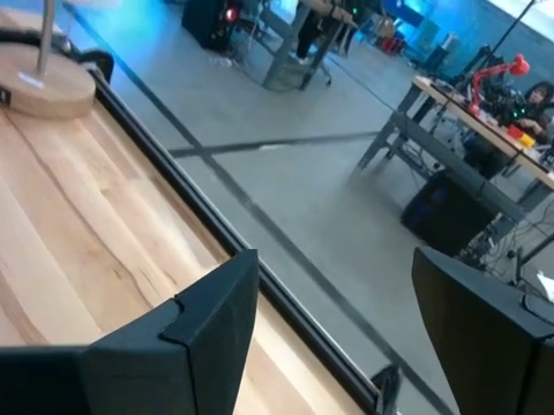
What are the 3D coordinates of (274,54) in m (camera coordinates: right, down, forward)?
(-0.018, -1.374, 3.377)

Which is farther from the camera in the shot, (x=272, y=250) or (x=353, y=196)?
(x=353, y=196)

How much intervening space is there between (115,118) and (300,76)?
10.958ft

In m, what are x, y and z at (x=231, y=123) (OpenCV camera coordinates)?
(-0.314, -0.591, 2.692)

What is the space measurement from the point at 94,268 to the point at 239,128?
2370 mm

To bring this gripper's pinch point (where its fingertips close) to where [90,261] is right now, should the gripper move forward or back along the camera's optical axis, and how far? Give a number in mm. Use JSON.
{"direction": "forward", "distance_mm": 312}

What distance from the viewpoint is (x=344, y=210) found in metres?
2.499

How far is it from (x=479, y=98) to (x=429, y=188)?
821 millimetres

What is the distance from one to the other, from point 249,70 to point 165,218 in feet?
10.861

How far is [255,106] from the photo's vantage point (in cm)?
309.6

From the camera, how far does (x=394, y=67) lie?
4.708 m

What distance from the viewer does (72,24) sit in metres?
2.717

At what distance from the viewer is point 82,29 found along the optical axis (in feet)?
8.978

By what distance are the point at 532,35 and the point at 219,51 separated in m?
3.076

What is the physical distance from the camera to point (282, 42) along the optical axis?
10.848 ft

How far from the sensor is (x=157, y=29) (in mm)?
3385

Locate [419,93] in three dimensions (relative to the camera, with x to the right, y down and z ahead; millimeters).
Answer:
(1079, -859, 2745)

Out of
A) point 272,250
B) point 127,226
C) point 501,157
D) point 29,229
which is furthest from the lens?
point 501,157

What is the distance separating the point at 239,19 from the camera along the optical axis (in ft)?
11.470

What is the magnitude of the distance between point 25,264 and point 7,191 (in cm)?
10.3

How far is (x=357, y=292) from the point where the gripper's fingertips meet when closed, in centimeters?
194.4

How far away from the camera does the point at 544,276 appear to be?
2900 mm

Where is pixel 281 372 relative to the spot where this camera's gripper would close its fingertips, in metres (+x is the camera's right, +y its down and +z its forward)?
(-0.015, 0.167, 0.312)

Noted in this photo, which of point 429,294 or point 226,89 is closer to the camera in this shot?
point 429,294

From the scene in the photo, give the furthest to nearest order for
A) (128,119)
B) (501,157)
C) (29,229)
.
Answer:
(501,157)
(128,119)
(29,229)

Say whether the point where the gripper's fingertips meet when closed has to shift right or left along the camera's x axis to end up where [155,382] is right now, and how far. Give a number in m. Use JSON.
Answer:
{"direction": "left", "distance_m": 0.036}

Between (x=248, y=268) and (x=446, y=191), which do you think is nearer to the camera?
(x=248, y=268)
